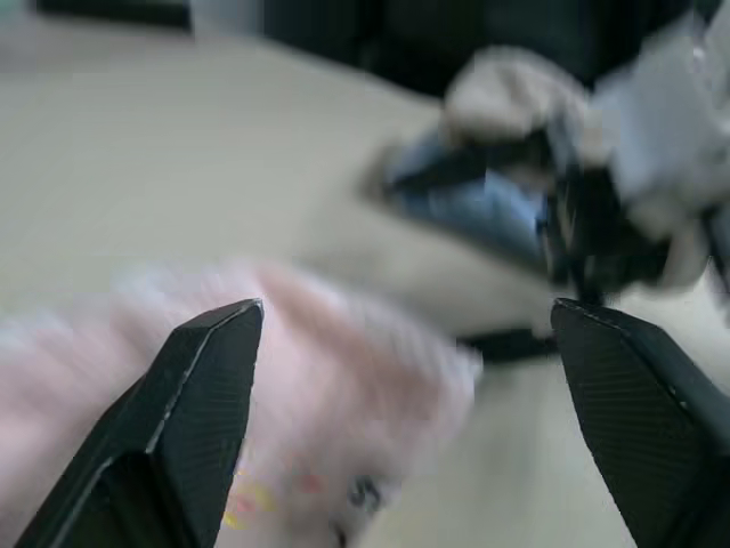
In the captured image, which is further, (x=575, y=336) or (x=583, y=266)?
(x=583, y=266)

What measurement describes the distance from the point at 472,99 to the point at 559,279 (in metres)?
0.157

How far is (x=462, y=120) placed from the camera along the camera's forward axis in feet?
0.960

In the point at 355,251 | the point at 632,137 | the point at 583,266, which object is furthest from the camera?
the point at 355,251

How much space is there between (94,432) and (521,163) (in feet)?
0.659

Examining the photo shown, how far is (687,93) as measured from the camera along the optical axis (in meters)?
0.115

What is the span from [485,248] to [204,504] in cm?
26.5

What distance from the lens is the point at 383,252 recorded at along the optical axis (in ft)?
0.878

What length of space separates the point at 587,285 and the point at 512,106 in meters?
0.176

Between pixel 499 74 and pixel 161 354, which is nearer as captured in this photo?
pixel 161 354

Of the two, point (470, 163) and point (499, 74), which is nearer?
point (470, 163)

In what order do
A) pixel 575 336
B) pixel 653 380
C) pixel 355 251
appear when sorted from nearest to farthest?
pixel 653 380 → pixel 575 336 → pixel 355 251

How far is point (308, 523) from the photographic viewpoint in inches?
5.06

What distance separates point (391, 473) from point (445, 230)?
0.211m

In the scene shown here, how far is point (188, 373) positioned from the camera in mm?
65

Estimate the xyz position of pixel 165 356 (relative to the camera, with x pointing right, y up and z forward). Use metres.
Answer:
(-0.031, -0.013, 0.070)

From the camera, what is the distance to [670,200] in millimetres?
139

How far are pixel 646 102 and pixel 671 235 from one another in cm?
5.1

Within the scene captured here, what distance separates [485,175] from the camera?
0.710 ft

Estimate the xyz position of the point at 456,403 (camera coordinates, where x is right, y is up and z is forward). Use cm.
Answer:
(2.5, -3.5, 12.2)

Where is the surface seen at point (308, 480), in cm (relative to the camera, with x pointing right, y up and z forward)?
(-1.7, -6.0, 13.1)

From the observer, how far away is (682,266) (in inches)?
5.92

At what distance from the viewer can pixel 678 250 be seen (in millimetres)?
150
